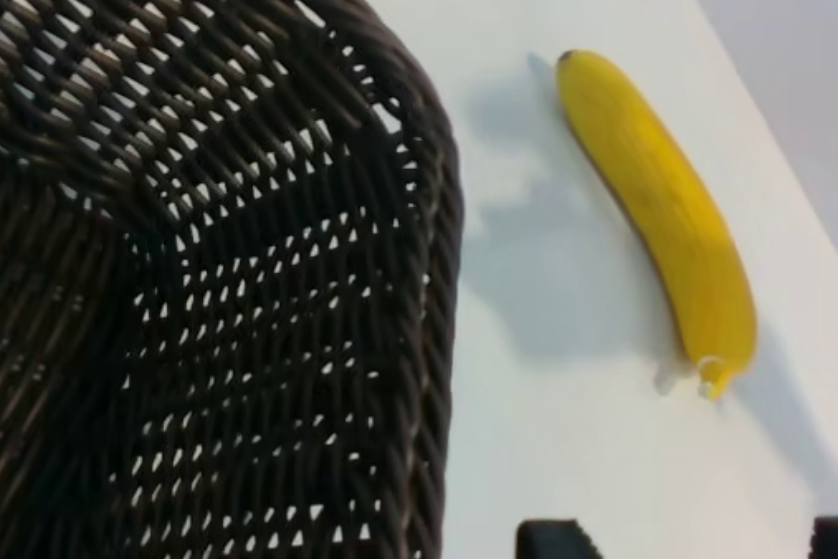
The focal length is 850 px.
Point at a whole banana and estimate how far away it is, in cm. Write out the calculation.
Position in the image: (658, 197)
Edge pixels: (585, 50), (745, 371)
Size in the image = sqrt((745 - 585)**2 + (371 - 50)**2) = 359 px
Actual size ~ 17.9 cm
Depth = focal length * actual size / size in the image = 850 * 17.9 / 359 = 42.4 cm
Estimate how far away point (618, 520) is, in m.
0.374
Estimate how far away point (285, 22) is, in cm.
21.0
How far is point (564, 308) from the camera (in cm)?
39.8
